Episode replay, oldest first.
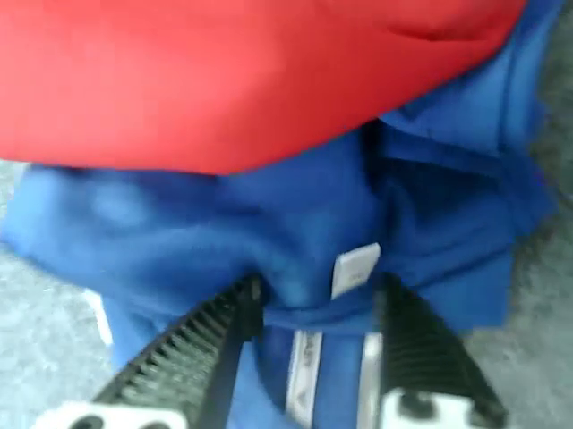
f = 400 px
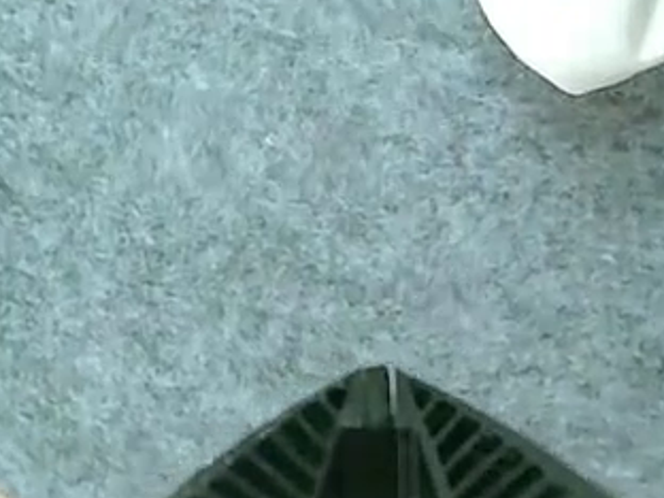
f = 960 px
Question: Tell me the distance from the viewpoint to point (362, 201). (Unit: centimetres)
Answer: As far as I can tell, point (362, 201) is 22.5 centimetres from the camera.

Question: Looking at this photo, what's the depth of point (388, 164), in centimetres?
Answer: Measured from the camera, point (388, 164) is 22.2 centimetres away.

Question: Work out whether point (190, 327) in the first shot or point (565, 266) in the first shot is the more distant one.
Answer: Between point (190, 327) in the first shot and point (565, 266) in the first shot, the more distant from the lens is point (565, 266) in the first shot.

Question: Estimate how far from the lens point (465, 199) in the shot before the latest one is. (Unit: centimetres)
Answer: The estimated depth of point (465, 199) in the shot before the latest one from the camera is 12.2 centimetres.

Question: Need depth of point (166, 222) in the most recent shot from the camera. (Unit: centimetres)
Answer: Seen from the camera, point (166, 222) in the most recent shot lies at a depth of 24.7 centimetres.

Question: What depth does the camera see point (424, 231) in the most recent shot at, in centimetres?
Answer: Looking through the camera, point (424, 231) in the most recent shot is about 22.0 centimetres away.

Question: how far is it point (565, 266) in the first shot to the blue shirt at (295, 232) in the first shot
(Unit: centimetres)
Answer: As the crow flies, point (565, 266) in the first shot to the blue shirt at (295, 232) in the first shot is 9.4 centimetres.

